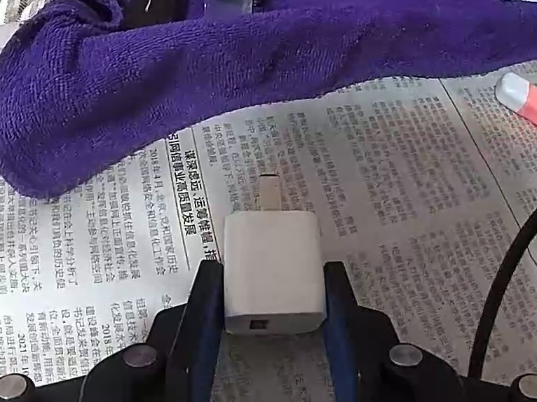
The width of the white charger is 25 mm.
The estimated depth of the white charger from the camera is 109 mm.
